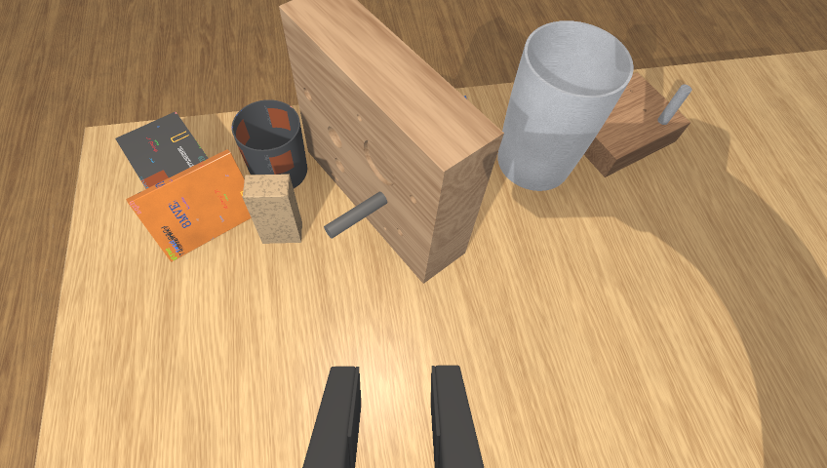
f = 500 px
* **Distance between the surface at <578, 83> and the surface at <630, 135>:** 0.098 metres
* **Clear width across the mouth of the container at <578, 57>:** 0.097 metres
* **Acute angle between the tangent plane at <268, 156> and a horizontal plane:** 89°
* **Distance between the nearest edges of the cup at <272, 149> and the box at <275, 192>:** 0.037 metres
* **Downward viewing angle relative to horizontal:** 61°
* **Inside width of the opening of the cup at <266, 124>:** 0.065 metres
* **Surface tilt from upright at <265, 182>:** 90°
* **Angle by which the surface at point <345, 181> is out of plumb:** 0°
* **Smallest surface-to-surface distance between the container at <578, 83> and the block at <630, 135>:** 0.014 metres
